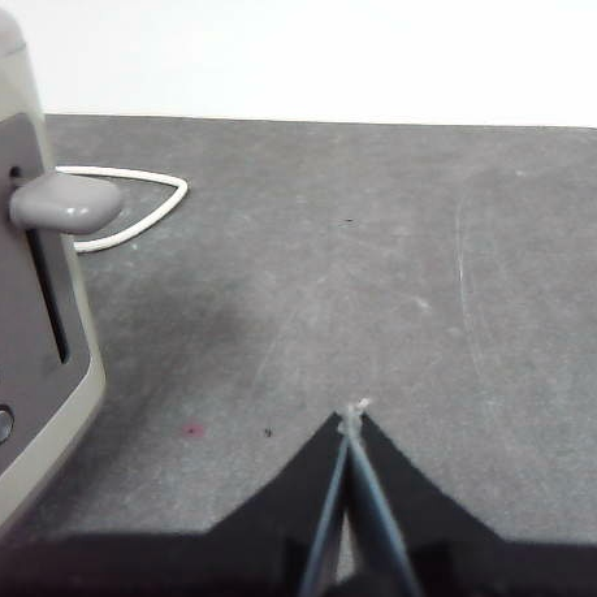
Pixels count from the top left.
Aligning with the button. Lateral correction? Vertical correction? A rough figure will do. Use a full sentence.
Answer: Aiming the tool tip at the button without moving forward requires 4 inches left and 1 inch up.
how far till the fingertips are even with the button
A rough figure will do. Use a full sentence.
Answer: In the gripper's forward direction, the gap from the tips to the button measures 3 inches.
